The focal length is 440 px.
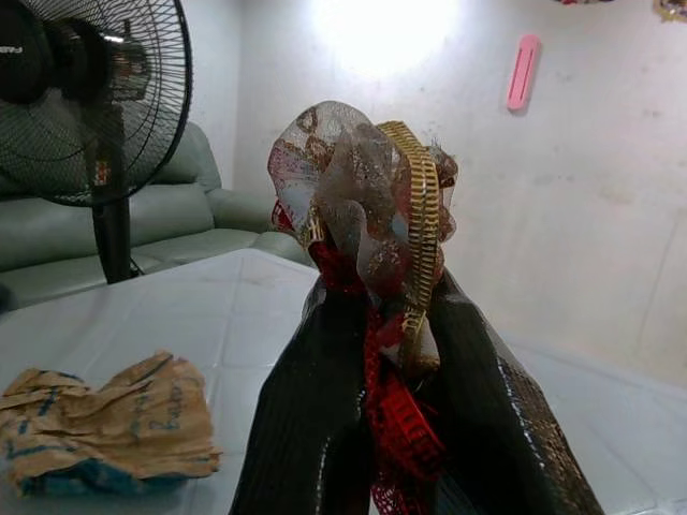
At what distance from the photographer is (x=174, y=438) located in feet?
0.886

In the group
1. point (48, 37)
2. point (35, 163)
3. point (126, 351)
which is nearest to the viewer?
point (126, 351)

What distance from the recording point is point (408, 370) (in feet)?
0.198

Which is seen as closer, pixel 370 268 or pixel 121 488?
pixel 370 268

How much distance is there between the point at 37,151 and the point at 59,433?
563 mm

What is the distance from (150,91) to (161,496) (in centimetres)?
53.8

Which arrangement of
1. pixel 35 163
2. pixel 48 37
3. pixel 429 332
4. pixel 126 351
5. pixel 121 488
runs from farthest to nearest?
pixel 35 163 > pixel 48 37 > pixel 126 351 > pixel 121 488 > pixel 429 332

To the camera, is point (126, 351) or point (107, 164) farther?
point (107, 164)

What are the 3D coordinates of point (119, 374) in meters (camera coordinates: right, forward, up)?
(-0.162, 0.318, -0.089)

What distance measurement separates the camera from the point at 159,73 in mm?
591

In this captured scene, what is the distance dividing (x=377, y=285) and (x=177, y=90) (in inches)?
23.45

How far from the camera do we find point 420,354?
6.1cm

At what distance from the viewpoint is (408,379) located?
6.0 cm

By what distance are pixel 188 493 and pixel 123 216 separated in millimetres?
613

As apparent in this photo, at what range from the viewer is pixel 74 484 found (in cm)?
25.1

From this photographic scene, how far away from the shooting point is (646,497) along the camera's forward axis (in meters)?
0.319

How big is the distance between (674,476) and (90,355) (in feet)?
1.646

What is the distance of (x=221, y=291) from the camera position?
0.570 meters

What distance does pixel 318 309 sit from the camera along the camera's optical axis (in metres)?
0.068

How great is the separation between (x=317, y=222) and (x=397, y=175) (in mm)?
17

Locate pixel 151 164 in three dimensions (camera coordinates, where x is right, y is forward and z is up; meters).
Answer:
(-0.275, 0.634, 0.130)

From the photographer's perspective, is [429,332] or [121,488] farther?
[121,488]

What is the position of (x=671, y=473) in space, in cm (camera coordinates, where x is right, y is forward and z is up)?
(26.3, 34.6, -17.5)
